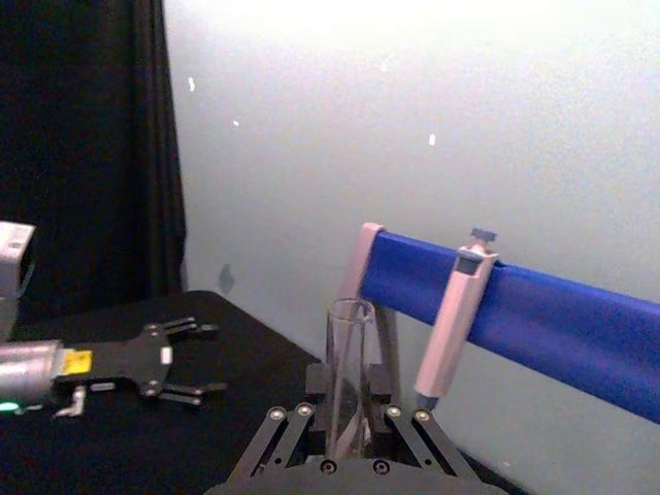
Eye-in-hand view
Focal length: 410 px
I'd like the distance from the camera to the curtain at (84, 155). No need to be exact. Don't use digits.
eight hundred fifty-eight millimetres
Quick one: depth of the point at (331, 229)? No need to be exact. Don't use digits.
six hundred fourteen millimetres
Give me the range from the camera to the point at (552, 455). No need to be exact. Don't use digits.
four hundred thirteen millimetres
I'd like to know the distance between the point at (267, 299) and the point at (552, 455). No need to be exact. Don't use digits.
five hundred seventeen millimetres
